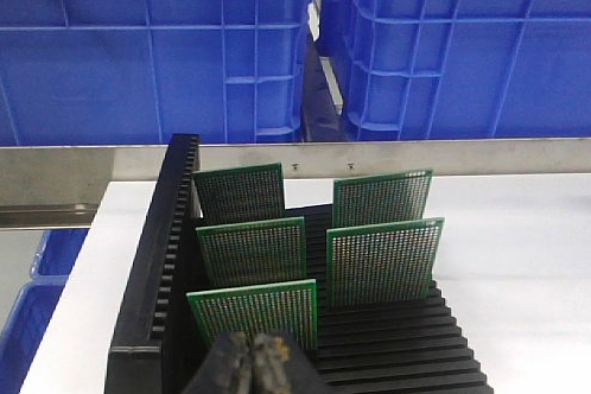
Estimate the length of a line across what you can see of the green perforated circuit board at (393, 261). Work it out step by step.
True size: about 6.1 cm
Edge pixels: (327, 268), (435, 257)
Apparent size = sqrt((435 - 327)^2 + (268 - 257)^2) = 109 px
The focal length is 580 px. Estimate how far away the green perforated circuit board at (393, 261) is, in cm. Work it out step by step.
Distance from the camera = focal length * true size / apparent size = 580 * 6.1 / 109 = 32.5 cm
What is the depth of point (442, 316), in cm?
34.4
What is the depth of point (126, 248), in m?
0.473
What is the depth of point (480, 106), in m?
0.569
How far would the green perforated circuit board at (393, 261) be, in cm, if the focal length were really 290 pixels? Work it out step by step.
Distance from the camera = focal length * true size / apparent size = 290 * 6.1 / 109 = 16.2 cm
